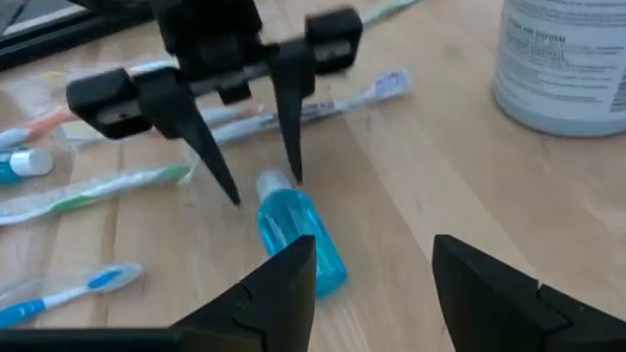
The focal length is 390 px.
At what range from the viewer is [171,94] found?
23.3cm

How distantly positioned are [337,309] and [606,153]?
7.61 inches

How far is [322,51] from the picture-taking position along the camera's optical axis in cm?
25.6

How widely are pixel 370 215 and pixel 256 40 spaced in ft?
0.44

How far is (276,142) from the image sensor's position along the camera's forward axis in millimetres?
314

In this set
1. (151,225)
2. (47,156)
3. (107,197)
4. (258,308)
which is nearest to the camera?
(258,308)

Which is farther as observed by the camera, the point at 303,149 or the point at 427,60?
the point at 427,60

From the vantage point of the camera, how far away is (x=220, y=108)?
368mm

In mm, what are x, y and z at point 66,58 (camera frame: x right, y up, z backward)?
(-329, 158, -538)

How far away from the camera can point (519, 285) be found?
7.1 cm

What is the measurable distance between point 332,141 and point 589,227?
176 mm

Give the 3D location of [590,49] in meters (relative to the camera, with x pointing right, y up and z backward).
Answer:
(0.157, 0.071, -0.209)

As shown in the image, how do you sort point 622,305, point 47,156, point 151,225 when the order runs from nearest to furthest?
point 622,305 < point 151,225 < point 47,156

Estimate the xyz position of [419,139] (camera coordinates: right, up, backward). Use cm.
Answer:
(7.8, 2.6, -27.8)

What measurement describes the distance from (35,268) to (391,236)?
24.8 cm

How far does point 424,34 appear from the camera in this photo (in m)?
0.38

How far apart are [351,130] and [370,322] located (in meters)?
0.15

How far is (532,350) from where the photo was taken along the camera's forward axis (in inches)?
2.31

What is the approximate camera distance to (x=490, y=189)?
234 millimetres

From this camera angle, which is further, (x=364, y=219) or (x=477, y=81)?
(x=477, y=81)

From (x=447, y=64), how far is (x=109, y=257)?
0.999 feet

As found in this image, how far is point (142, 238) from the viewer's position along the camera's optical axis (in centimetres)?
27.6

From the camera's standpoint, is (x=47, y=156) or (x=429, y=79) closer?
(x=429, y=79)
